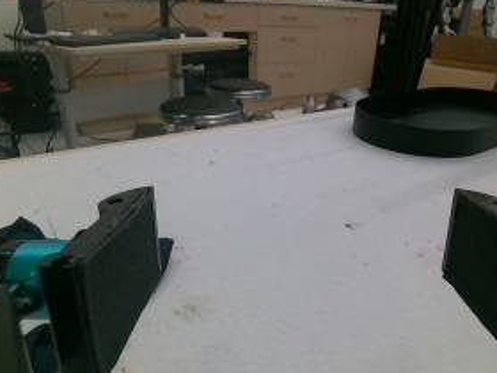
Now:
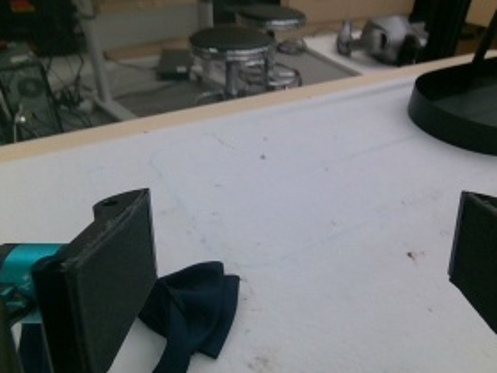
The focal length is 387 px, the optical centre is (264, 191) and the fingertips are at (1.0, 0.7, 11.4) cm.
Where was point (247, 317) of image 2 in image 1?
[179, 275]
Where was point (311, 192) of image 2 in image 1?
[255, 185]
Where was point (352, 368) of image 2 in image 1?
[283, 310]
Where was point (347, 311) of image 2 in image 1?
[282, 268]
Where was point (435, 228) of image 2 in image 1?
[374, 206]
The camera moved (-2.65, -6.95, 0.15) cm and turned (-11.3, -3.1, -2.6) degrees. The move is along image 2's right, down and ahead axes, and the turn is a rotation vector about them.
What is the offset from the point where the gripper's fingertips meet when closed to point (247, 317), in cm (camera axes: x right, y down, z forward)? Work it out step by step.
Same point in image 1: (179, 275)
Lens distortion: small
Without the rotation = (179, 275) rotated by (11.3, 3.1, 2.6) degrees = (200, 194)
Shift in y = 194 - 317 = -123 px
Pixels from centre = 194 - 191 = 3 px
Depth = (focal length · move down - pixels from centre · move ahead) / shift = (387 · (-6.95) - 3 · 0.15) / (-123) = (-2689.65 - 0.45) / (-123) = -2690.1 / (-123) = 21.9 cm
Right of the camera = (x - centre x) · depth / focal length = (247 - 264) · 21.9 / 387 = -1.0 cm
Down from the camera = (y - centre y) · depth / focal length = (317 - 191) · 21.9 / 387 = 7.1 cm
Offset = (right, down, depth) - fingertips = (-1.0, 7.1, 21.9) - (1.0, 0.7, 11.4) = (-2.0, 6.4, 10.5) cm
Between the fingers? no
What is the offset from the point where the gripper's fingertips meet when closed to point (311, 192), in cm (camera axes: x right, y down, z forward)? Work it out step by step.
Same point in image 1: (255, 185)
Lens distortion: small
Without the rotation = (255, 185) rotated by (11.3, 3.1, 2.6) degrees = (278, 107)
Shift in y = 107 - 192 = -85 px
Pixels from centre = 107 - 191 = -84 px
Depth = (focal length · move down - pixels from centre · move ahead) / shift = (387 · (-6.95) - (-84) · 0.15) / (-85) = (-2689.65 - (-12.6)) / (-85) = -2677.05 / (-85) = 31.5 cm
Right of the camera = (x - centre x) · depth / focal length = (311 - 264) · 31.5 / 387 = 3.8 cm
Down from the camera = (y - centre y) · depth / focal length = (192 - 191) · 31.5 / 387 = 0.1 cm
Offset = (right, down, depth) - fingertips = (3.8, 0.1, 31.5) - (1.0, 0.7, 11.4) = (2.8, -0.6, 20.1) cm
Between the fingers? no
